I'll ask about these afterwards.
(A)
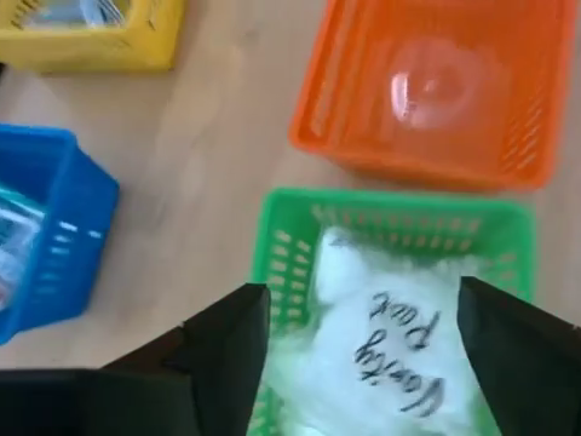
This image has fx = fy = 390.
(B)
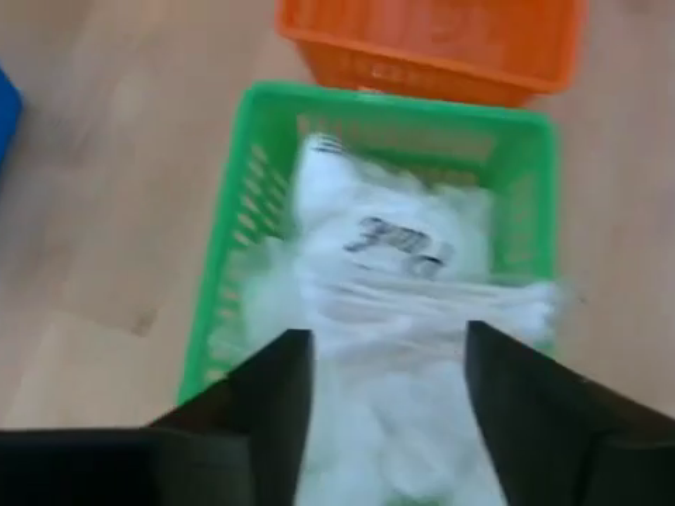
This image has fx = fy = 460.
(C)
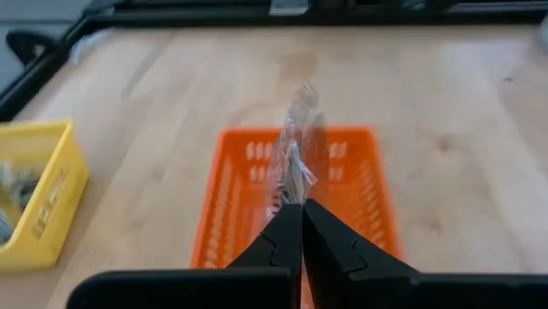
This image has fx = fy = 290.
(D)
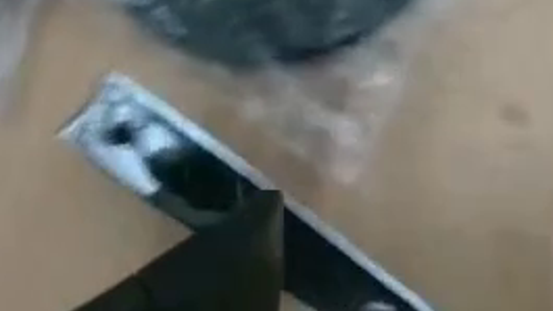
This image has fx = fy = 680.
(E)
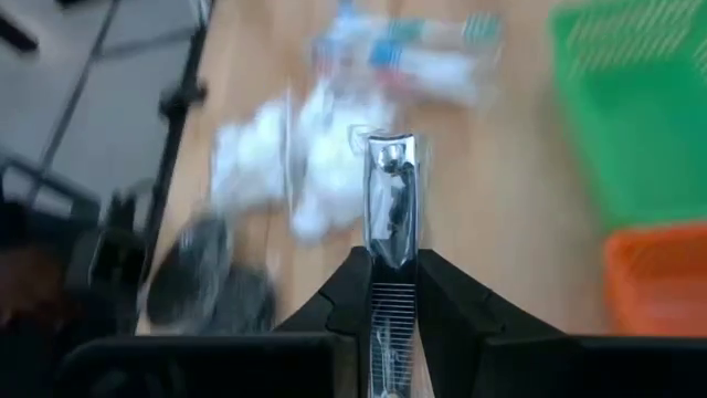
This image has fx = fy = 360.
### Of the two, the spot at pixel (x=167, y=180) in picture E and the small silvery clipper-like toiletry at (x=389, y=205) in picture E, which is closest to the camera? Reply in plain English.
The small silvery clipper-like toiletry at (x=389, y=205) in picture E, by the look of it.

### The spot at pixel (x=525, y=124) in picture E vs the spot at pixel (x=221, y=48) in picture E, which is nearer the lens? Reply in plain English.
the spot at pixel (x=525, y=124) in picture E

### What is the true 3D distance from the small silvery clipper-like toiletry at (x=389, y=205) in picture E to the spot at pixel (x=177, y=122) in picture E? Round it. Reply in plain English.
It's about 37 centimetres.

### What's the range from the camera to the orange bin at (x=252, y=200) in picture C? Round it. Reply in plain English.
It's roughly 24 centimetres from the lens.

